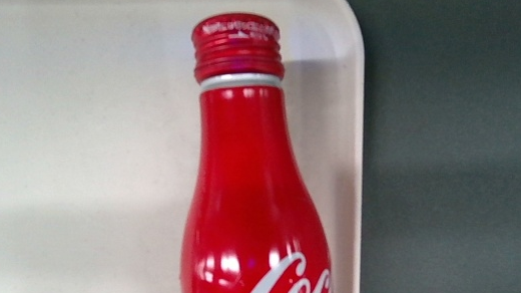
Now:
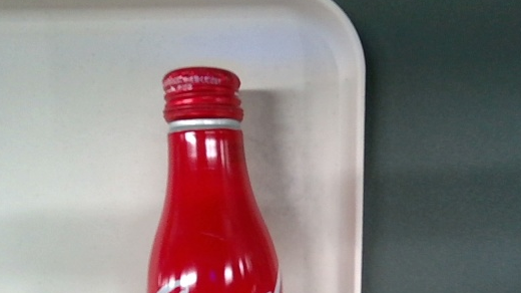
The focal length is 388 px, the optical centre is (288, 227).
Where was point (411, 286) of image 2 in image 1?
[410, 279]
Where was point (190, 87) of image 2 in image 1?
moved
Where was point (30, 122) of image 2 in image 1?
[17, 111]
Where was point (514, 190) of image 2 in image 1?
[516, 180]
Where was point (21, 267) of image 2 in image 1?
[10, 260]
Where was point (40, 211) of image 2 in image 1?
[29, 202]
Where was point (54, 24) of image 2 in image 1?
[41, 8]
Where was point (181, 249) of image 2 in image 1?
moved
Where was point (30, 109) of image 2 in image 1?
[17, 97]
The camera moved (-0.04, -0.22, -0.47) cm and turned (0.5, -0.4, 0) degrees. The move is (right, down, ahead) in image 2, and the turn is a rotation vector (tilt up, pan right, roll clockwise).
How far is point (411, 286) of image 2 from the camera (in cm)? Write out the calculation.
Match in image 1: (410, 279)
Lens distortion: small
With the camera's turn undone = (410, 279) rotated by (-0.5, 0.4, 0) degrees = (413, 283)
Disparity in y = 283 - 286 = -3 px, too small to triangulate
Depth: about 18.2 cm
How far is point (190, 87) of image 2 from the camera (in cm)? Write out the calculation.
Match in image 1: it moved, so can't triangulate
Depth: about 12.7 cm
